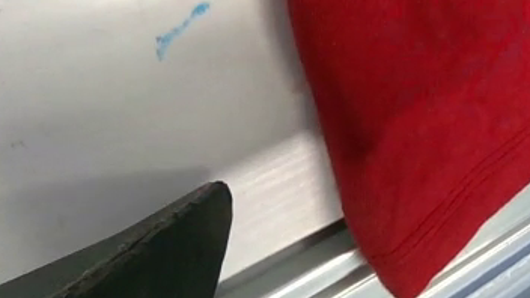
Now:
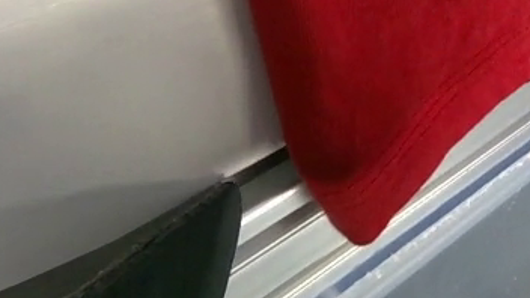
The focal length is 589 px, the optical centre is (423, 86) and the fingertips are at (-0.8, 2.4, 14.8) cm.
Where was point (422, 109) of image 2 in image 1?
[457, 189]
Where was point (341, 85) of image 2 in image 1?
[385, 170]
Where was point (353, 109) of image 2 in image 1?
[396, 189]
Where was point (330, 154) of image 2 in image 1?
[376, 224]
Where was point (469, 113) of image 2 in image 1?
[500, 192]
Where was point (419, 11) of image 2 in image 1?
[451, 110]
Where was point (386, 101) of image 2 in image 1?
[424, 182]
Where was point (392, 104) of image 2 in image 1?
[430, 185]
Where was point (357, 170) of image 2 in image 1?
[399, 238]
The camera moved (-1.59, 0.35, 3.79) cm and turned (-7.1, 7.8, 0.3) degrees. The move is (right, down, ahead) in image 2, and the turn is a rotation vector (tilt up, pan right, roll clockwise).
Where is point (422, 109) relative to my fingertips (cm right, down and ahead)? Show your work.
In image 1: (457, 189)
Lens distortion: small
Without the rotation = (457, 189) rotated by (7.1, -7.8, -0.3) degrees = (377, 115)
Disparity in x = 377 − 422 = -45 px
Pixels from centre = 377 − 423 = -46 px
Depth = (focal length × move right − pixels from centre × move ahead) / disparity = (589 × (-1.59) − (-46) × 3.79) / (-45) = (-936.51 − (-174.34)) / (-45) = -762.17 / (-45) = 16.9 cm
Right of the camera = (x − centre x) × depth / focal length = (422 − 423) × 16.9 / 589 = 0.0 cm
Down from the camera = (y − centre y) × depth / focal length = (109 − 86) × 16.9 / 589 = 0.7 cm
Offset = (right, down, depth) − fingertips = (0.0, 0.7, 16.9) − (-0.8, 2.4, 14.8) = (0.8, -1.7, 2.1) cm
Between the fingers? no
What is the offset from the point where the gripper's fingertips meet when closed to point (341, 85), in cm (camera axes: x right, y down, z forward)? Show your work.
In image 1: (385, 170)
Lens distortion: small
Without the rotation = (385, 170) rotated by (7.1, -7.8, -0.3) degrees = (304, 98)
Disparity in x = 304 − 341 = -37 px
Pixels from centre = 304 − 423 = -119 px
Depth = (focal length × move right − pixels from centre × move ahead) / disparity = (589 × (-1.59) − (-119) × 3.79) / (-37) = (-936.51 − (-451.01)) / (-37) = -485.5 / (-37) = 13.1 cm
Right of the camera = (x − centre x) × depth / focal length = (341 − 423) × 13.1 / 589 = -1.8 cm
Down from the camera = (y − centre y) × depth / focal length = (85 − 86) × 13.1 / 589 = 0.0 cm
Offset = (right, down, depth) − fingertips = (-1.8, 0.0, 13.1) − (-0.8, 2.4, 14.8) = (-1.0, -2.4, -1.7) cm
Between the fingers? no
